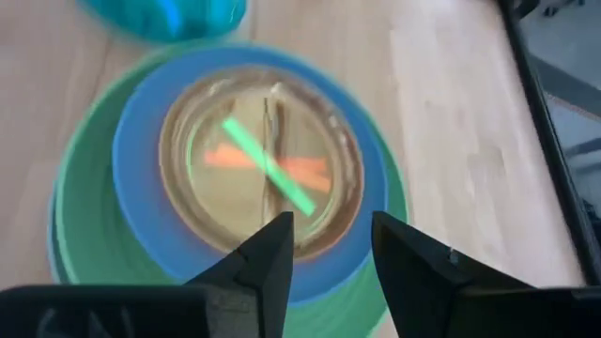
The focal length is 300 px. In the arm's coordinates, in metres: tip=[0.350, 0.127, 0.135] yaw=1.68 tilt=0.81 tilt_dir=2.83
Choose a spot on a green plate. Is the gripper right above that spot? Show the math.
Green plate: pixel (103, 256)
Where the gripper would land: (242, 255)
Offset right in the picture ≈ -0.084 m
Offset up in the picture ≈ -0.008 m
Picture right, in the arm's axes = (cos(yaw), sin(yaw)) = (cos(1.68), sin(1.68)) = (-0.109, 0.994)
Picture up, in the arm's axes = (-sin(yaw), cos(yaw)) = (-0.994, -0.109)
Move = offset right * picture right + offset up * picture up = -0.084 * (-0.109, 0.994) + (-0.008) * (-0.994, -0.109) = (0.017, -0.083) m
Target = tip + move = (0.350, 0.127) + (0.017, -0.083) = (0.367, 0.044) m
Length of the move = sqrt(0.017^2 + (-0.083)^2) = 0.085 m
Lined up (within 0.02 m)? 0.085 >= 0.02, so no
